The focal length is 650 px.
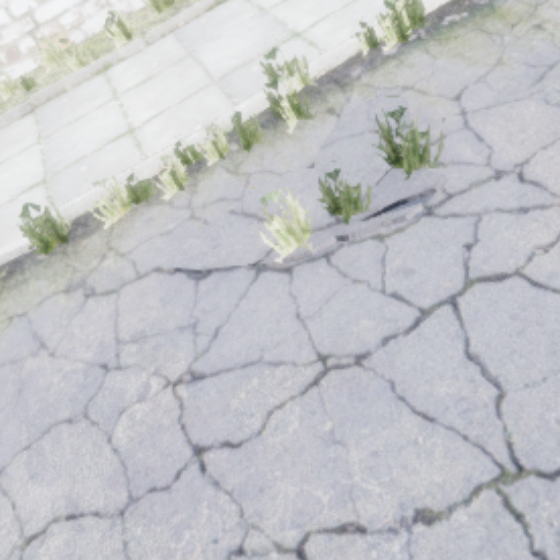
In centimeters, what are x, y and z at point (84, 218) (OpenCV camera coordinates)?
(-173, -58, 570)

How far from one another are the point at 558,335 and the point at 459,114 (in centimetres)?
205

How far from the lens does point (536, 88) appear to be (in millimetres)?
4479

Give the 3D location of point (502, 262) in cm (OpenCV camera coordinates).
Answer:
(122, -12, 361)

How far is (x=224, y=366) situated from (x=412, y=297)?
1169mm

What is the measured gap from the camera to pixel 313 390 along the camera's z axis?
354cm

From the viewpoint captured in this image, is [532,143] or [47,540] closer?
[47,540]

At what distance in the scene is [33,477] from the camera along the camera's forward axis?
3.91 metres

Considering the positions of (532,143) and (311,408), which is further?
(532,143)

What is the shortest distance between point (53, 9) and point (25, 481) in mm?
7235

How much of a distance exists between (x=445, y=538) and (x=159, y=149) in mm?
4355

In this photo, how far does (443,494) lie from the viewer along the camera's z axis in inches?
115

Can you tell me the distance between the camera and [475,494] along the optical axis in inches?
113

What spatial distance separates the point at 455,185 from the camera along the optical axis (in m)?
4.15

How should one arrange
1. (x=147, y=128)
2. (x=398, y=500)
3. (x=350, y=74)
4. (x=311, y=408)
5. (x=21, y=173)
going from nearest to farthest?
(x=398, y=500) < (x=311, y=408) < (x=350, y=74) < (x=147, y=128) < (x=21, y=173)

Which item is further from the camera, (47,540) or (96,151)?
(96,151)

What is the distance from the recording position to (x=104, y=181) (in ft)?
17.2

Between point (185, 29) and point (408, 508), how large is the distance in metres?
6.73

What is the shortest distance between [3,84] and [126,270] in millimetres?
5268

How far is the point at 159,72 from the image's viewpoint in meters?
7.30

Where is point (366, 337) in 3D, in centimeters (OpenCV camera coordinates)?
(47, 29, 363)

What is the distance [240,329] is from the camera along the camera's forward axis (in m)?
4.05

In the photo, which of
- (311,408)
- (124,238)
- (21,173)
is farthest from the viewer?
(21,173)
